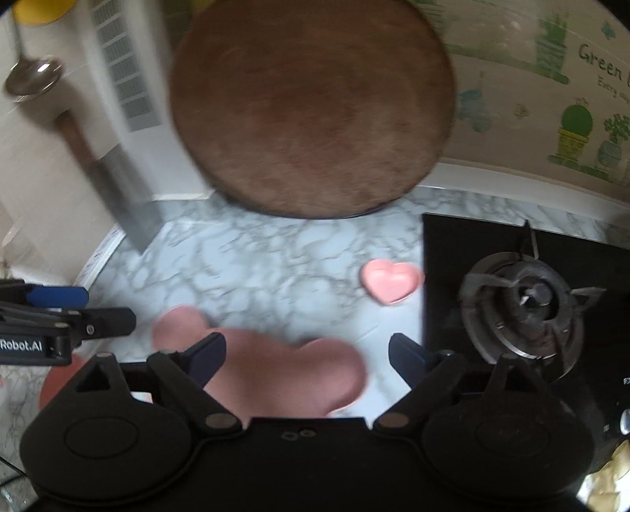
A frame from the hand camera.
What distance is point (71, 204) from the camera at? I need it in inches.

13.2 in

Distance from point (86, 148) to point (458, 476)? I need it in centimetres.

51.8 cm

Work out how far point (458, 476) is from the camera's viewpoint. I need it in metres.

0.037 m

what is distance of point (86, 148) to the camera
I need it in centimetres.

32.5 cm

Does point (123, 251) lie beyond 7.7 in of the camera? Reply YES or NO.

YES

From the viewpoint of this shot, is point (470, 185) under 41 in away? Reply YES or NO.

YES

